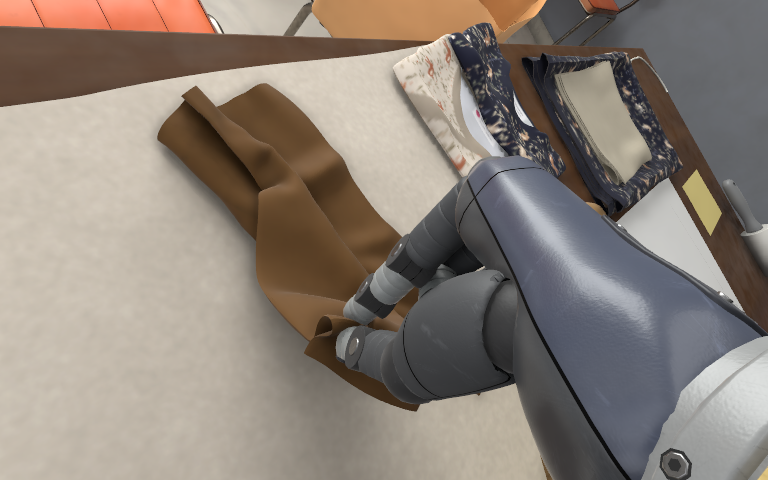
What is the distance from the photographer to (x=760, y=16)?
6.197 feet

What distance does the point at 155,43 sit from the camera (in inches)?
10.82

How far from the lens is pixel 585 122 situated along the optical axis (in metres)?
0.61

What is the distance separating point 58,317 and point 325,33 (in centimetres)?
150.6

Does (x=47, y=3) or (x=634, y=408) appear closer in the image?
(x=634, y=408)

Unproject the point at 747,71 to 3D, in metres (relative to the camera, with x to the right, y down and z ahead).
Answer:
(1.663, -0.771, 1.968)

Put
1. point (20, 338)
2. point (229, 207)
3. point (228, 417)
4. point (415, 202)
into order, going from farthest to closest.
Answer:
point (415, 202)
point (229, 207)
point (228, 417)
point (20, 338)

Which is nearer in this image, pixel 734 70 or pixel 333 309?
pixel 333 309

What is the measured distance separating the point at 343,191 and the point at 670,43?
250.8 centimetres

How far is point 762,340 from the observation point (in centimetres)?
6.6

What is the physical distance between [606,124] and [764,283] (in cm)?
58.1

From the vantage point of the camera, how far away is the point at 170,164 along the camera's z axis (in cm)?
25.0

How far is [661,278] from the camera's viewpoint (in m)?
0.08

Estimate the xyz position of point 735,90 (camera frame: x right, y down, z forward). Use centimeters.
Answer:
(164.6, -70.0, 201.6)

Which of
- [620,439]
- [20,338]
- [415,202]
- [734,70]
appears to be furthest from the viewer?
[734,70]

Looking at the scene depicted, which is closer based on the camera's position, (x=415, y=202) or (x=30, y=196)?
(x=30, y=196)

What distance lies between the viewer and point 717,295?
0.07 m

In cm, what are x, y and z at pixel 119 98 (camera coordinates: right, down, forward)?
(-15.1, -8.1, 24.6)

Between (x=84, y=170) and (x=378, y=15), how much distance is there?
0.64 meters

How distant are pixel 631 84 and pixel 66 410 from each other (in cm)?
90.5

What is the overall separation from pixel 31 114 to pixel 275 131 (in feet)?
0.43

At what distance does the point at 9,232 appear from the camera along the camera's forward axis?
195 mm

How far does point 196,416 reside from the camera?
0.21 m
